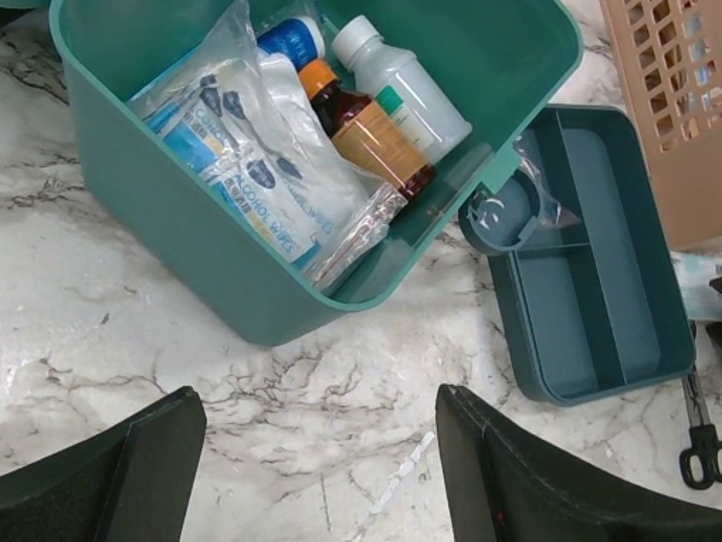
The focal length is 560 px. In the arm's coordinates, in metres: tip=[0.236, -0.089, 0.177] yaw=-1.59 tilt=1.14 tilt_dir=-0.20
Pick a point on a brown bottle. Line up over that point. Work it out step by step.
Brown bottle: at (366, 136)
Going straight down, the gripper lands at: (217, 428)
Error right in the picture ~ 0.070 m
Error up in the picture ~ 0.164 m
Picture right, in the arm's axes = (cos(yaw), sin(yaw)) = (cos(-1.59), sin(-1.59)) = (-0.019, -1.000)
Picture up, in the arm's axes = (-sin(yaw), cos(yaw)) = (1.000, -0.019)
Move = error right * picture right + error up * picture up = 0.070 * (-0.019, -1.000) + 0.164 * (1.000, -0.019) = (0.163, -0.073) m
Goal = tip + move = (0.236, -0.089) + (0.163, -0.073) = (0.399, -0.162) m
Distance to move = sqrt(0.163**2 + (-0.073)**2) = 0.179 m
Lined up before the move (within 0.02 m)? 0.179 >= 0.02, so no
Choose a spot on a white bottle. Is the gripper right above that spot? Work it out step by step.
White bottle: at (389, 73)
Going straight down, the gripper lands at: (217, 428)
Error right in the picture ~ 0.085 m
Error up in the picture ~ 0.211 m
Picture right, in the arm's axes = (cos(yaw), sin(yaw)) = (cos(-1.59), sin(-1.59)) = (-0.019, -1.000)
Picture up, in the arm's axes = (-sin(yaw), cos(yaw)) = (1.000, -0.019)
Move = error right * picture right + error up * picture up = 0.085 * (-0.019, -1.000) + 0.211 * (1.000, -0.019) = (0.209, -0.089) m
Goal = tip + move = (0.236, -0.089) + (0.209, -0.089) = (0.445, -0.178) m
Distance to move = sqrt(0.209**2 + (-0.089)**2) = 0.227 m
Lined up (within 0.02 m)? 0.227 >= 0.02, so no
